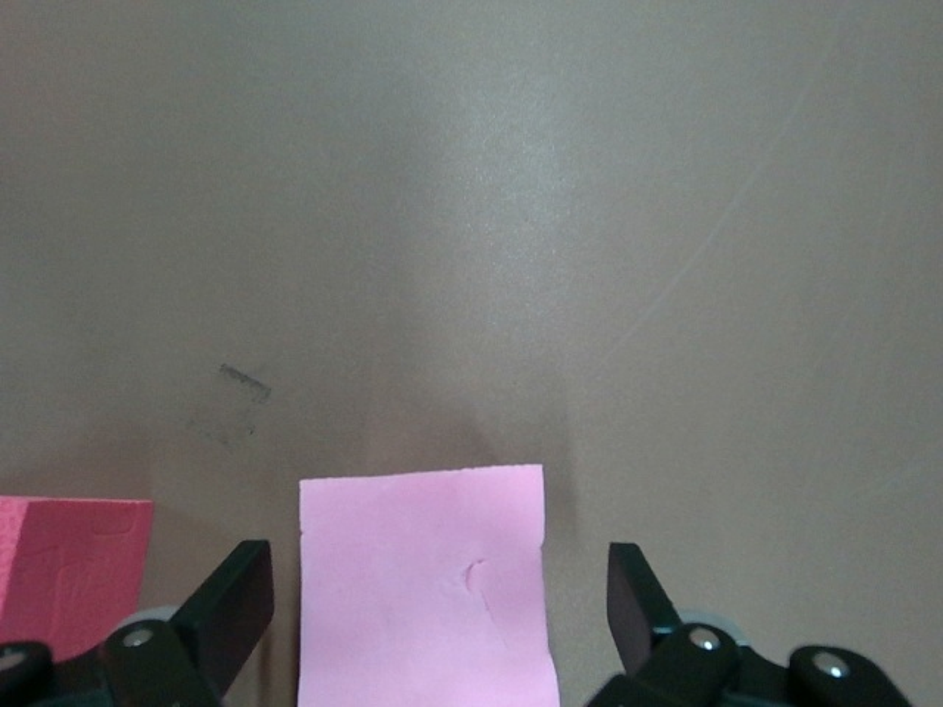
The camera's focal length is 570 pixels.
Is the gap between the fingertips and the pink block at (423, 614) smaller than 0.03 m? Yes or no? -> yes
